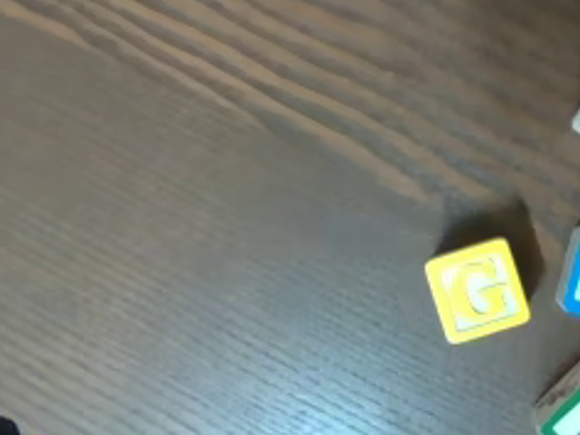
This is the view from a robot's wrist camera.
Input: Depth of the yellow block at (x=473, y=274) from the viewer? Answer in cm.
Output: 27.6 cm.
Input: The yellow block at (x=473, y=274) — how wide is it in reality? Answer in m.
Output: 0.030 m.
